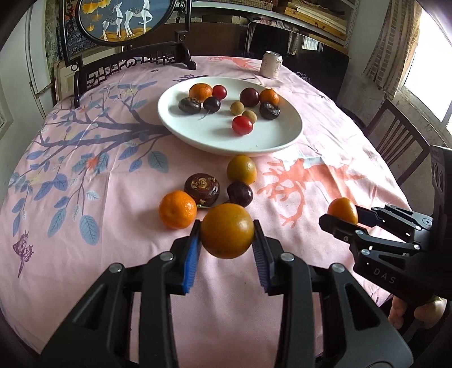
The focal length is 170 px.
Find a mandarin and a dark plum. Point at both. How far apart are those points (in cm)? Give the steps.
Mandarin: pixel (177, 209), depth ≈ 15.8 cm
Dark plum: pixel (240, 194), depth ≈ 18.6 cm
Gap in the image plane ≈ 6.2 cm
Depth gap = 18.6 − 15.8 = 2.8 cm
Straight-line distance = √(gap in the image plane² + depth gap²) = √(6.2² + 2.8²) = 6.8 cm
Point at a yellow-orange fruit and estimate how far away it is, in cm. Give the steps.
Location: (241, 169)
Edges: (227, 166), (257, 171)
Size in pixels = √((257 − 227)² + (171 − 166)²) = 30 px
True size ≈ 3.6 cm
Distance from the camera = focal length × true size / size in pixels = 170 × 3.6 / 30 = 20.4 cm
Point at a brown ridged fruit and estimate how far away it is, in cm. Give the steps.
Location: (201, 188)
Edges: (191, 175), (216, 201)
Size in pixels = √((216 − 191)² + (201 − 175)²) = 36 px
True size ≈ 4.0 cm
Distance from the camera = focal length × true size / size in pixels = 170 × 4.0 / 36 = 18.9 cm
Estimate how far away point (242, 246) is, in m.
0.105
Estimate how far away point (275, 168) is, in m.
0.245
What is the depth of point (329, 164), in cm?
26.2
